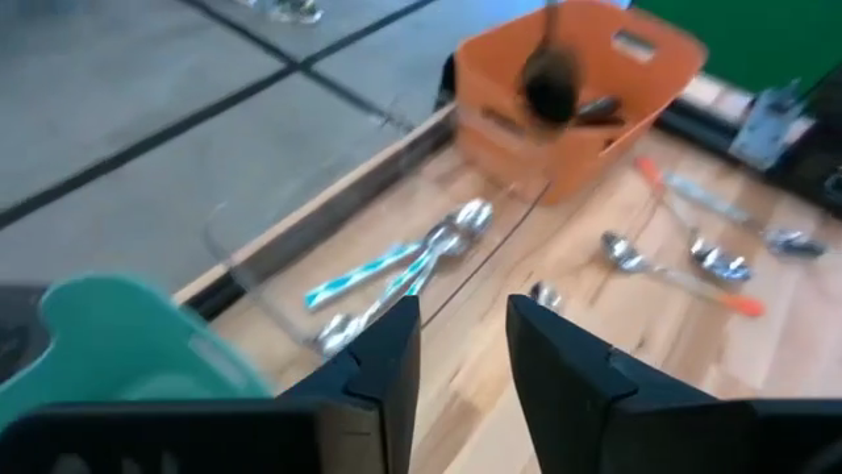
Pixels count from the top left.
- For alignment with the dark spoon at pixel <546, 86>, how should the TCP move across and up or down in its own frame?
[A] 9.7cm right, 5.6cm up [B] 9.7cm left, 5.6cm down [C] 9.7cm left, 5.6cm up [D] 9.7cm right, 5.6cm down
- A
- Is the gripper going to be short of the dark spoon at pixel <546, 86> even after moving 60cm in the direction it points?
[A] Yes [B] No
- B
